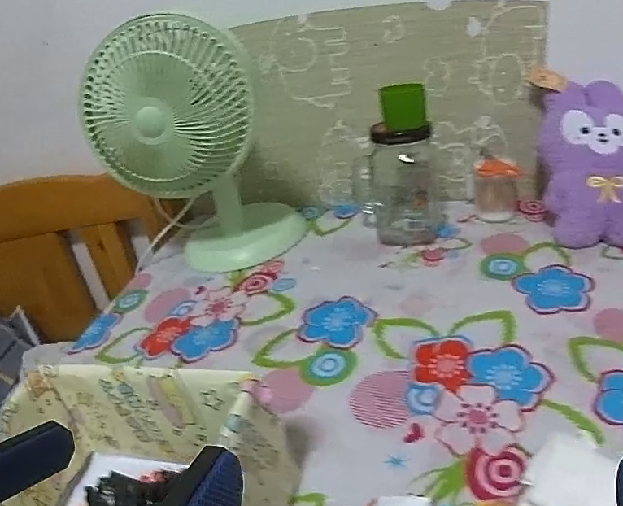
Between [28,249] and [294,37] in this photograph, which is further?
[28,249]

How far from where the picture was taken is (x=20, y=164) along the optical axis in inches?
34.38

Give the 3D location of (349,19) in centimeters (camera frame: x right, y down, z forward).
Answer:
(3.5, -31.1, 61.7)

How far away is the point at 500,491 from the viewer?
10.82 inches

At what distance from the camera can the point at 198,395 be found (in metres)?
0.30

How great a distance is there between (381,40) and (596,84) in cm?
28.4

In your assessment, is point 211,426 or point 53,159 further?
point 53,159

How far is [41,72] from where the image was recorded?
2.519 ft

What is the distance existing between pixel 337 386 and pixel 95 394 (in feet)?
0.64

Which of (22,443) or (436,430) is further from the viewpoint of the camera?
(436,430)

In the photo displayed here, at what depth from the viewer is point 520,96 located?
0.60m

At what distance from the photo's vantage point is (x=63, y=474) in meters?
0.33

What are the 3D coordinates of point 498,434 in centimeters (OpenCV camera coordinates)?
(12.9, 12.7, 31.7)

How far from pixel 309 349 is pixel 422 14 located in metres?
0.44

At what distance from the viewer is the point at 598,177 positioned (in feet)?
1.61

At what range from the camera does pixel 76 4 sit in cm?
69.3

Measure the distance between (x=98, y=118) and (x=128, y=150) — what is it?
0.186 ft
